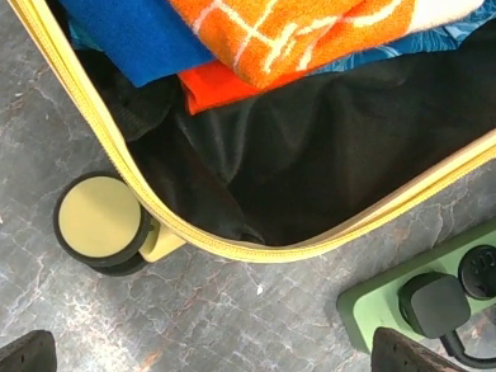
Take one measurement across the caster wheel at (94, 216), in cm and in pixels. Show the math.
Real size ~ 6.4 cm
Edges: (70, 185), (137, 271)
Size in pixels = sqrt((137 - 70)**2 + (271 - 185)**2) = 109 px
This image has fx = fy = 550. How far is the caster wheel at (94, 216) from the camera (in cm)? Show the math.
Depth = focal length * real size / size in pixels = 550 * 6.4 / 109 = 32.3 cm
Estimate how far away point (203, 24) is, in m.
0.269
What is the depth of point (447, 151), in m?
0.285
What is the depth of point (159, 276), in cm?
36.4
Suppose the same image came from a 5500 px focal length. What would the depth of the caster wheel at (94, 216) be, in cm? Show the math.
Depth = focal length * real size / size in pixels = 5500 * 6.4 / 109 = 322.9 cm
